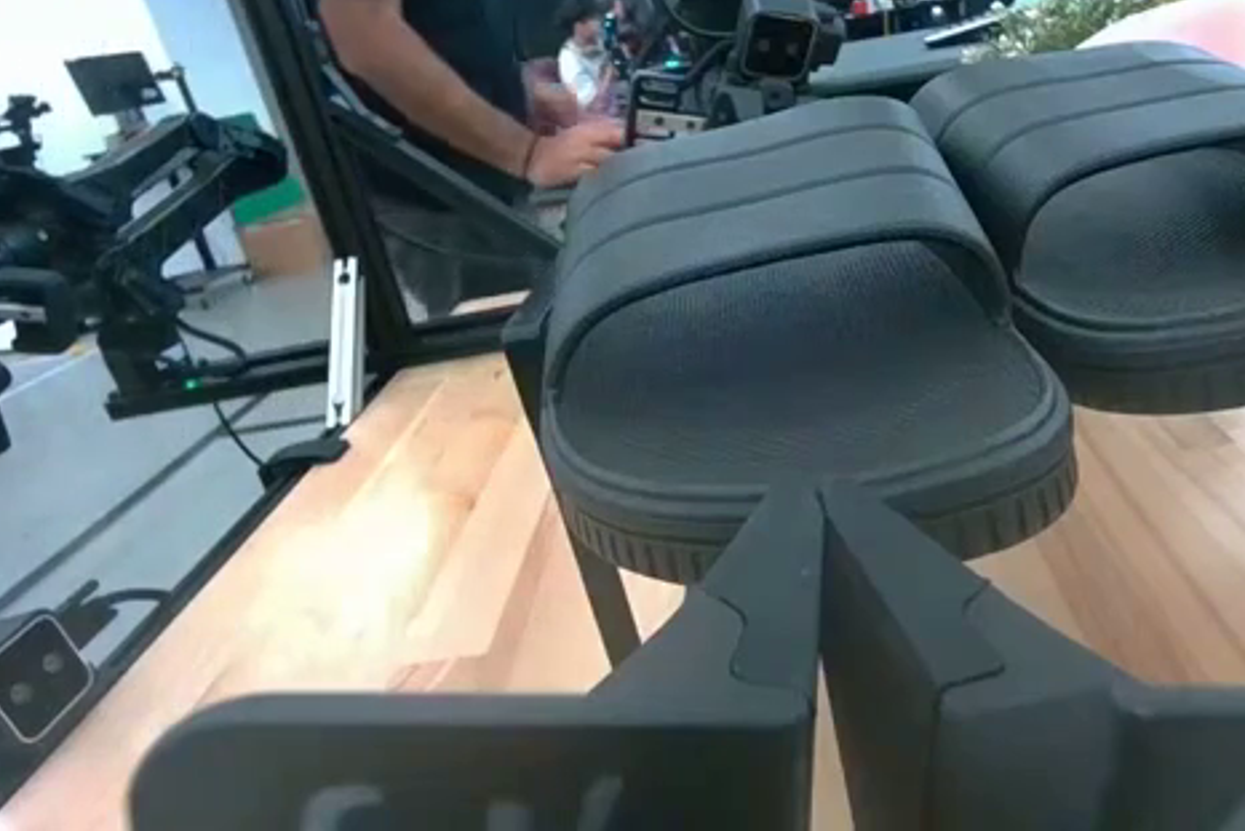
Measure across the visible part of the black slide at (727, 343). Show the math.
Physical size ≈ 9.8 cm
Edges: (546, 360), (1009, 317)
Apparent size = √((1009 - 546)² + (360 - 317)²) = 465 px
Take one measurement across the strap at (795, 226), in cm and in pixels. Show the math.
Physical size ≈ 9.6 cm
Edges: (559, 264), (965, 200)
Apparent size = √((965 - 559)² + (264 - 200)²) = 411 px
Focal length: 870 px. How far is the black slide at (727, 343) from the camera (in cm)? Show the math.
Distance from the camera = focal length × physical size / apparent size = 870 × 9.8 / 465 = 18.3 cm
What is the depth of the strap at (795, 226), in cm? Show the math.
Distance from the camera = focal length × physical size / apparent size = 870 × 9.6 / 411 = 20.3 cm
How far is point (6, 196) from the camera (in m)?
0.679
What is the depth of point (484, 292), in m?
0.913
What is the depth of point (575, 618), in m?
0.415
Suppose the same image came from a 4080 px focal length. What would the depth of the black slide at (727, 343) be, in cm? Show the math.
Distance from the camera = focal length × physical size / apparent size = 4080 × 9.8 / 465 = 86.0 cm
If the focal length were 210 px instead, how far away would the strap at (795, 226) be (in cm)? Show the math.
Distance from the camera = focal length × physical size / apparent size = 210 × 9.6 / 411 = 4.9 cm
